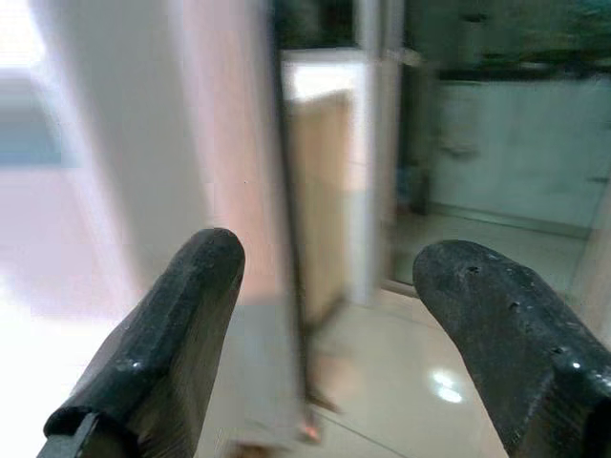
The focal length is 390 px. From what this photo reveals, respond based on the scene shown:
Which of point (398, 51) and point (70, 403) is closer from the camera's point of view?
point (70, 403)

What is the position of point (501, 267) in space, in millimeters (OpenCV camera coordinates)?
(39, 8, 76)

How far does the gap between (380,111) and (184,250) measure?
101.1cm

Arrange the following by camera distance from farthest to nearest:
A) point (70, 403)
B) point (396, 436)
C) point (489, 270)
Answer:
point (396, 436)
point (489, 270)
point (70, 403)

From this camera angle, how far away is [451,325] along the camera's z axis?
0.292ft

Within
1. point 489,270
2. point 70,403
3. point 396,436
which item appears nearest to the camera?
point 70,403

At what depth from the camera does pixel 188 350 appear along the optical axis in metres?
0.07

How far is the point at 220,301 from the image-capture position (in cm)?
8.2

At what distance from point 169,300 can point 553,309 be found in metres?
0.07

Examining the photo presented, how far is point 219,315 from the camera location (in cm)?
8.2

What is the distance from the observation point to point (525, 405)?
64mm

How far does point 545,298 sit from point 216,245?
67mm

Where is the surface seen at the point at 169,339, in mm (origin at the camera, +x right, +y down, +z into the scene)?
(-22, 18, 61)

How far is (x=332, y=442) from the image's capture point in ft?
2.91

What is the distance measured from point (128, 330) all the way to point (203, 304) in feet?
0.05

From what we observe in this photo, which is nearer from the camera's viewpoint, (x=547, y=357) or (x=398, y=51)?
(x=547, y=357)

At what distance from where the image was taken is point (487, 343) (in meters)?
0.07

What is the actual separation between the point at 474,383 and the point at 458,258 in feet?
0.09

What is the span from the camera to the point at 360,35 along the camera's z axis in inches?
37.03

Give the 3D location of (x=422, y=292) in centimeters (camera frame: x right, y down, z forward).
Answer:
(3.0, 1.8, 10.0)

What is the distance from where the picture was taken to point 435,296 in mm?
94

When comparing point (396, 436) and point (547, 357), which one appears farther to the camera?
point (396, 436)
